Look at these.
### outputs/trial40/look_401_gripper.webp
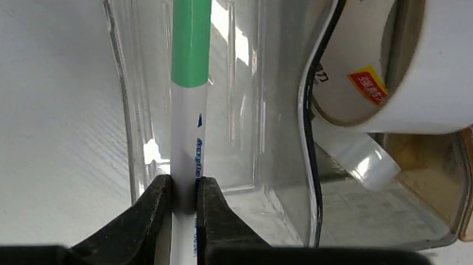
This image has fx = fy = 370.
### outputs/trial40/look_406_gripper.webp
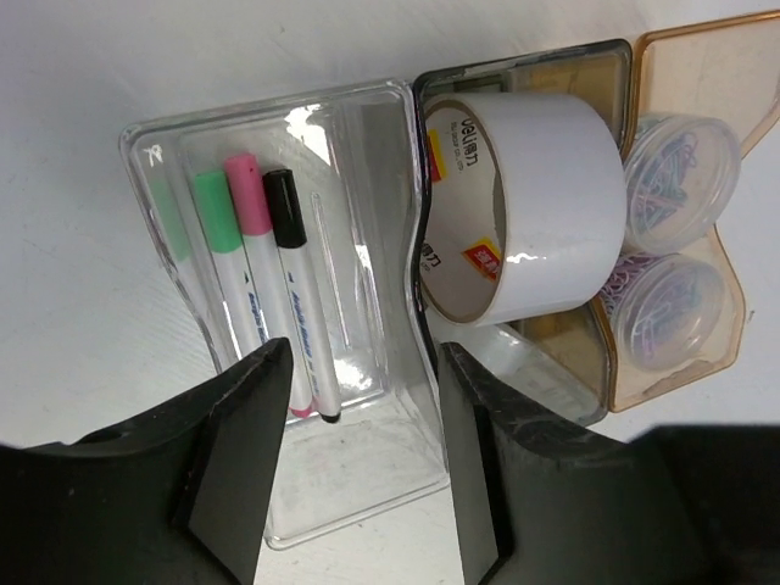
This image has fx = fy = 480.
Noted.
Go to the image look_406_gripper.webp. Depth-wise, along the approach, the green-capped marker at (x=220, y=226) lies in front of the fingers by 5.7cm.
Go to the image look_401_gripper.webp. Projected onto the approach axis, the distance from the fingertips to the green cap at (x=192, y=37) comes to 1.9cm.
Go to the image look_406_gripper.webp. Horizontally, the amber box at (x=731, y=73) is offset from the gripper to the right.
